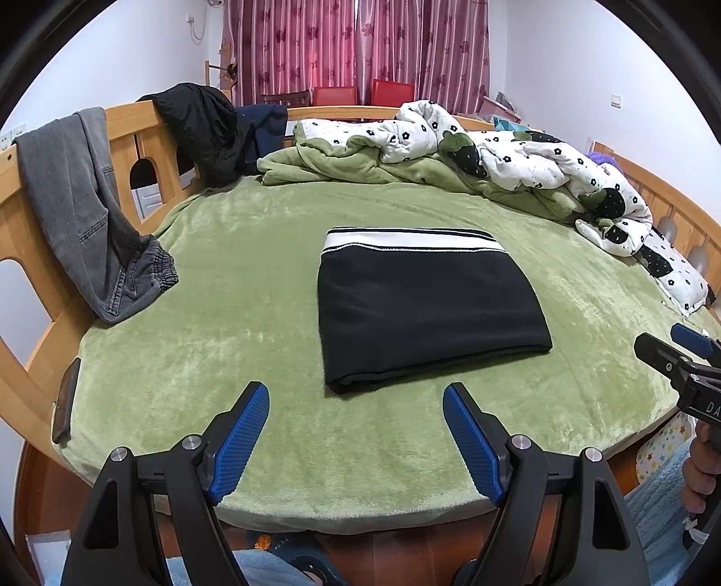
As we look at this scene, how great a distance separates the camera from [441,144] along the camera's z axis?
2.544 ft

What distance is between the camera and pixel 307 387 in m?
0.294

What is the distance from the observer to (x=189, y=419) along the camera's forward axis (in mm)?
250

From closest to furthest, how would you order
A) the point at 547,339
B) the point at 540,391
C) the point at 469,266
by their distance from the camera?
the point at 540,391, the point at 547,339, the point at 469,266

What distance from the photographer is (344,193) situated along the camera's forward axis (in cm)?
75.6

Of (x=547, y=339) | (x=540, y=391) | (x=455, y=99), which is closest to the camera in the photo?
(x=540, y=391)

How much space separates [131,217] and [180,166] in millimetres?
357

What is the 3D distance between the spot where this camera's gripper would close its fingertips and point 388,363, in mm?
162

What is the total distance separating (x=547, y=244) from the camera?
23.78 inches

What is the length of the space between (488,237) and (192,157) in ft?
2.877

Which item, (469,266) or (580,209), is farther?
(580,209)

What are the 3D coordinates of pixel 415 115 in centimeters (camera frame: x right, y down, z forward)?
(20.1, -66.7, 74.5)

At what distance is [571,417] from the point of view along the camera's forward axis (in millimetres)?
257

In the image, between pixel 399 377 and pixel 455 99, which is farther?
pixel 455 99

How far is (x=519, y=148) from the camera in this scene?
2.255ft

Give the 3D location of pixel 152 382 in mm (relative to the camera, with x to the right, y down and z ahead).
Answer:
(-258, 88, 274)

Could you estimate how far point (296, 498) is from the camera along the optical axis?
0.207m

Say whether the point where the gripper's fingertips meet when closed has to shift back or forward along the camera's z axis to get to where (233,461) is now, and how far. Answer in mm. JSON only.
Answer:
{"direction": "back", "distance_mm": 56}

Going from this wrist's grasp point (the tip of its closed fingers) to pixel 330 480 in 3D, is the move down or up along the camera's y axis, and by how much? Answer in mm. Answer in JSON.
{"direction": "down", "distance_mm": 119}

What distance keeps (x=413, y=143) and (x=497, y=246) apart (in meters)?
0.531

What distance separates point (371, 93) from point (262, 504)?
2575mm

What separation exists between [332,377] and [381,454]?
0.302 ft

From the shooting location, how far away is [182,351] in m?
0.320

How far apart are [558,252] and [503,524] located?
2.491ft

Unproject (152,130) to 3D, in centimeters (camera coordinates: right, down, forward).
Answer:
(-56.3, -50.5, 48.1)

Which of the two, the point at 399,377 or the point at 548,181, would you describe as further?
the point at 548,181

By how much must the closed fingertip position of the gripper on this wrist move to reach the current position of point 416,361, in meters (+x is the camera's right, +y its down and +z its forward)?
(0.065, 0.017, 0.160)
